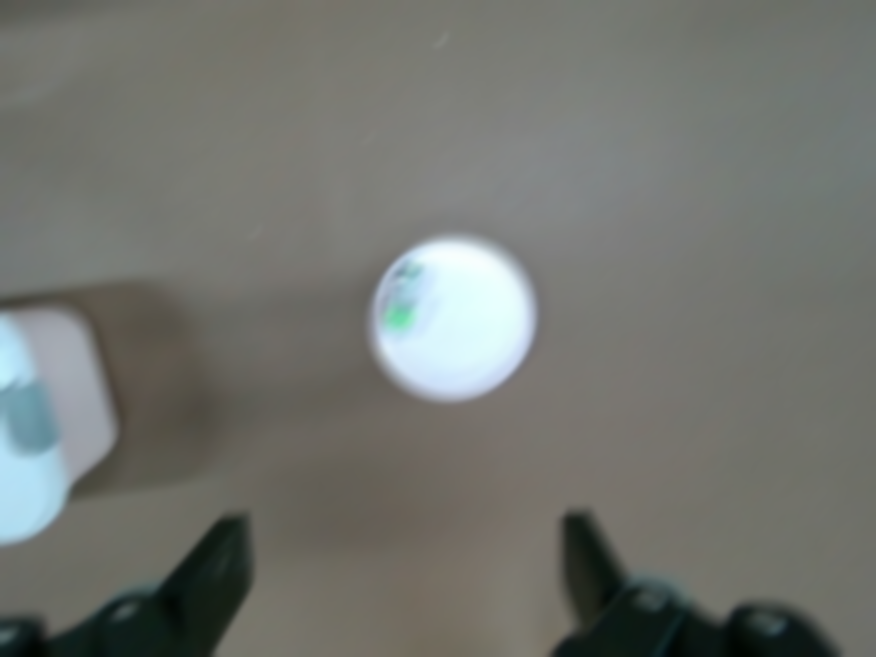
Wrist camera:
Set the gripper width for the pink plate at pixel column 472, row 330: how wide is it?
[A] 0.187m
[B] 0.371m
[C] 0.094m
[A]
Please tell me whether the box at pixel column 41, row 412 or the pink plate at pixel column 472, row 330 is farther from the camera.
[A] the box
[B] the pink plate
[B]
